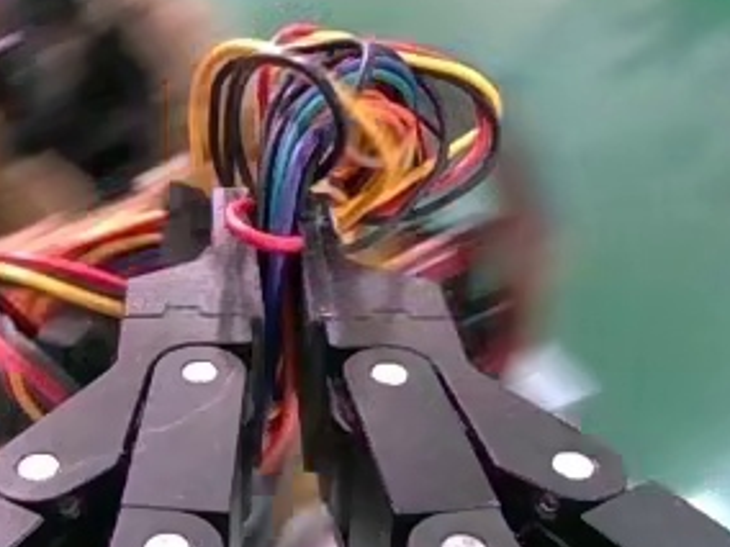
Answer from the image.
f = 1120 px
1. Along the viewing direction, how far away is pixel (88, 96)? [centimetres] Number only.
41
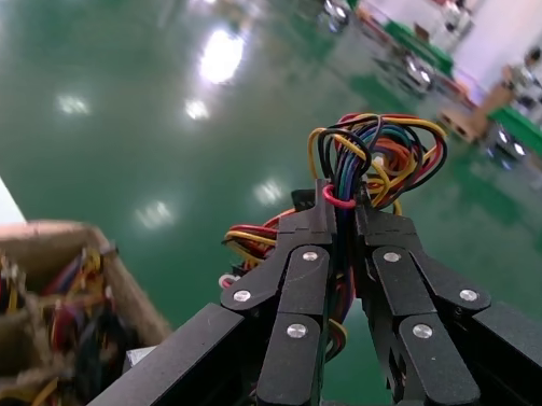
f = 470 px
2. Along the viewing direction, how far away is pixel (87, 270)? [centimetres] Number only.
58
